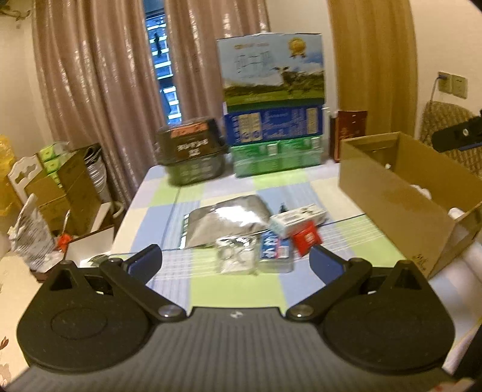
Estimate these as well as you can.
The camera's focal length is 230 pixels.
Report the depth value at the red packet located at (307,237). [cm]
roughly 38.0 cm
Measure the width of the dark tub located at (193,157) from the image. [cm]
roughly 19.6 cm
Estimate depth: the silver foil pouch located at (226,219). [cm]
roughly 42.0 cm
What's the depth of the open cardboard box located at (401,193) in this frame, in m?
roughly 0.307 m
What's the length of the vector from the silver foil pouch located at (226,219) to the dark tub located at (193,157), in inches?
roughly 9.7 in
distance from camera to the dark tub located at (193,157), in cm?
roughly 59.4 cm
